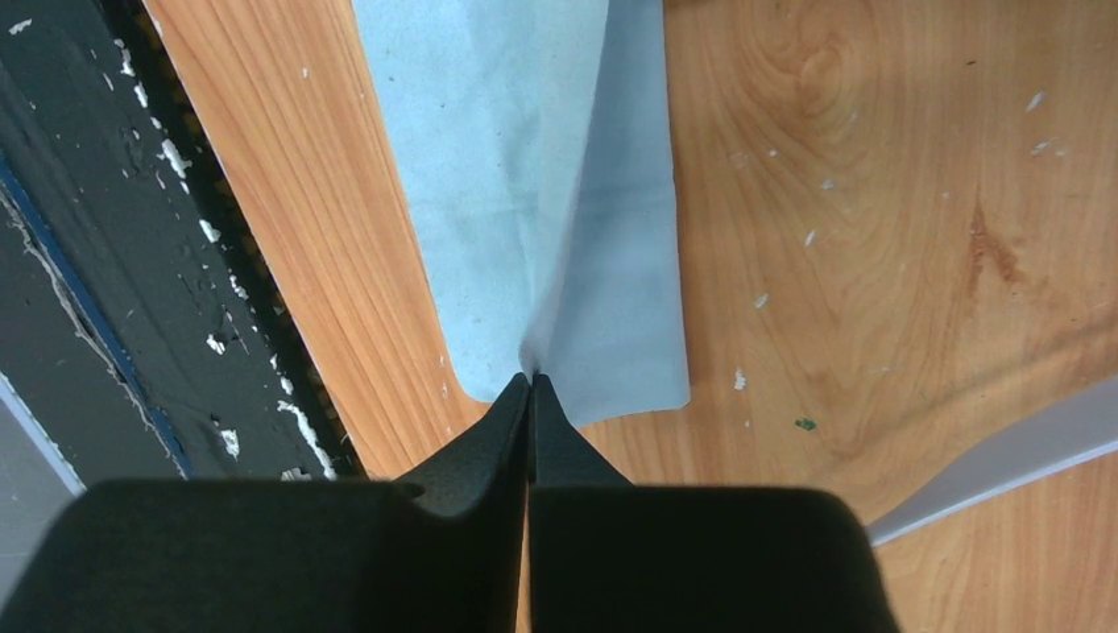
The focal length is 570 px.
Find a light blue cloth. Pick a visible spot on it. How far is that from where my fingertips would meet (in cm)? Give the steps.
Where the fingertips would meet: pixel (531, 388), depth ≈ 14.9 cm
Light blue cloth: pixel (522, 85), depth ≈ 14.4 cm
Forward = object depth - fingertip depth = 14.4 - 14.9 = -0.5 cm
Right of the fingertips ≈ -0.2 cm
Down from the fingertips ≈ -7.7 cm
Total distance = √(forward² + right² + down²) = √((-0.5)² + (-0.2)² + (-7.7)²) = 7.7 cm
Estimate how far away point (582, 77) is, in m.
0.137
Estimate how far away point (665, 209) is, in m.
0.149
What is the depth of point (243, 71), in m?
0.155
